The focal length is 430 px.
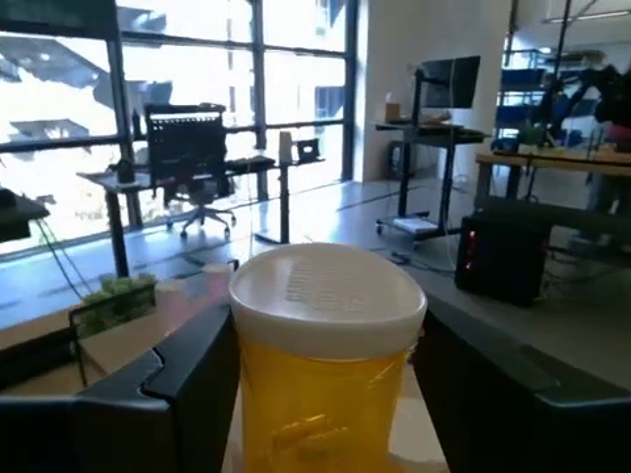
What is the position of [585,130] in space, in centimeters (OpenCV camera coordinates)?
(196.1, -77.1, 321.0)

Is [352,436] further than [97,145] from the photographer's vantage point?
No

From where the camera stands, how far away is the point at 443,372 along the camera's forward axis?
0.085 meters

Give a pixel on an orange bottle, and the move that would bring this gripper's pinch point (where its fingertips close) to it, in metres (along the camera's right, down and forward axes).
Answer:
(322, 375), offset (-0.002, 0.010, -0.023)

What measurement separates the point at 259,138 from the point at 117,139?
4.808 ft

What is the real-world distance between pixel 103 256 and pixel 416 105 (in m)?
2.662

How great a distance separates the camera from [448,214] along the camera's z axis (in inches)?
144.66

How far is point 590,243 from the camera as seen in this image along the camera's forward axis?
9.655 ft

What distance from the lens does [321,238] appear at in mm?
3639

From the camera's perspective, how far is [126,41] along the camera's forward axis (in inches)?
136.25

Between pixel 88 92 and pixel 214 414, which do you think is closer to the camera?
pixel 214 414

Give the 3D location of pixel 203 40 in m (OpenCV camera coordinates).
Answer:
(-1.055, -1.839, 3.900)

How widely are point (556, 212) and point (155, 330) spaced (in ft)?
9.217

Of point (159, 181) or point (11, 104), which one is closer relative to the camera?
point (159, 181)

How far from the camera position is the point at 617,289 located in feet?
9.310

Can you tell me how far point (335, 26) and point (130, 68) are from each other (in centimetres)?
251.3

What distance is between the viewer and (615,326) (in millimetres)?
2410

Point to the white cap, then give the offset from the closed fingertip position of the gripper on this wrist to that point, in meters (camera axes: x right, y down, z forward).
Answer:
(327, 300), offset (-0.001, -0.005, -0.018)

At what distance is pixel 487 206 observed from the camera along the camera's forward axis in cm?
283.4
